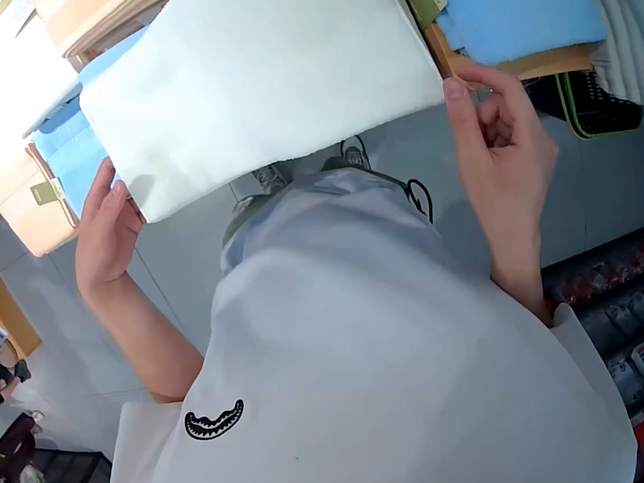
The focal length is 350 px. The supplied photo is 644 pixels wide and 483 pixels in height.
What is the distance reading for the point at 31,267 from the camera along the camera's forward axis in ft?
5.289

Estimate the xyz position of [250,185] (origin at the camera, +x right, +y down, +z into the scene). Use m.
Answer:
(-0.289, -0.238, 1.423)

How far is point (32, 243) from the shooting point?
1.576 ft

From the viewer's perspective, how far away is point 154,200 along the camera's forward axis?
12.54 inches

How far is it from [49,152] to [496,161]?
57.9 cm

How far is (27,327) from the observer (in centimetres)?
175.4

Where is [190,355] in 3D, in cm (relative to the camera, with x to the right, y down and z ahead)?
(-17.4, 15.4, 42.7)

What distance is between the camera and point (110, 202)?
0.926 feet

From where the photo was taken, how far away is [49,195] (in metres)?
0.443

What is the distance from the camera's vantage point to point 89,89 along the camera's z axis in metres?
0.282

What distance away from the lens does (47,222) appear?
1.530 ft

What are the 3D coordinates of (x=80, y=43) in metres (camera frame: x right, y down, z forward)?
(-0.238, -0.232, 0.266)

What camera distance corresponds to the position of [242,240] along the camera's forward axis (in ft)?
1.896
